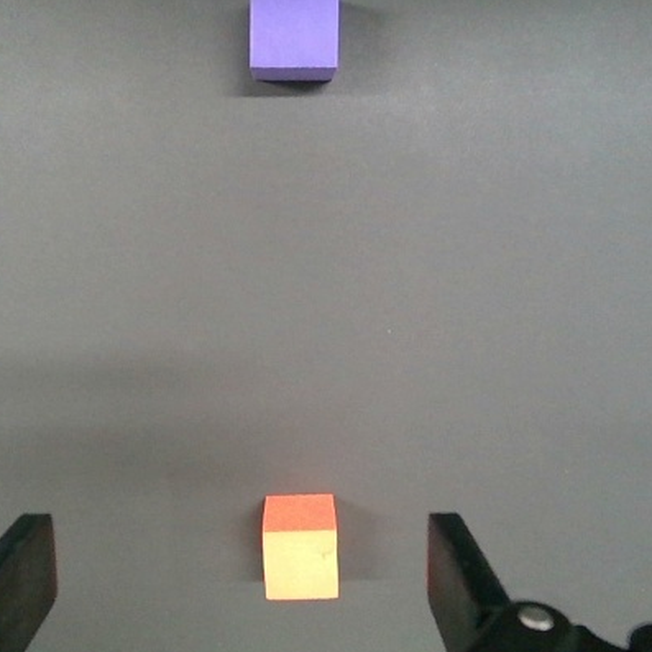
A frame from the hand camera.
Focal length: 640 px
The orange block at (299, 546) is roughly sixty-one millimetres across.
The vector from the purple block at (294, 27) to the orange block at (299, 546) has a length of three hundred ninety-one millimetres.
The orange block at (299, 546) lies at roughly five hundred eleven millimetres from the camera.
